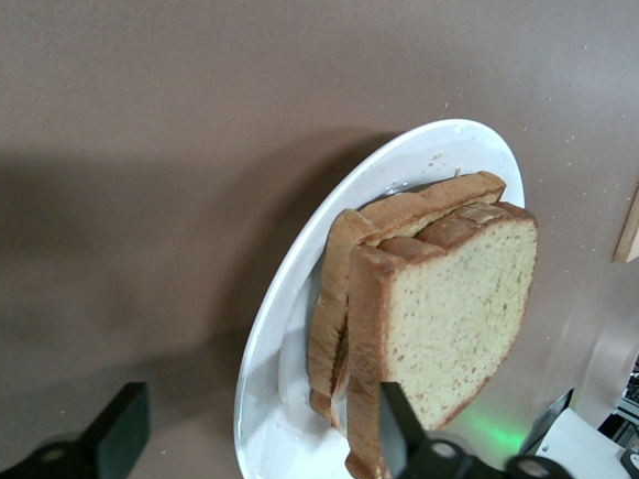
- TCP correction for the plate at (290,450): 1.0 centimeters to the right, 5.2 centimeters down
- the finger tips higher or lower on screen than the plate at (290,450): higher
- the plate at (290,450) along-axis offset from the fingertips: 4.5 centimeters
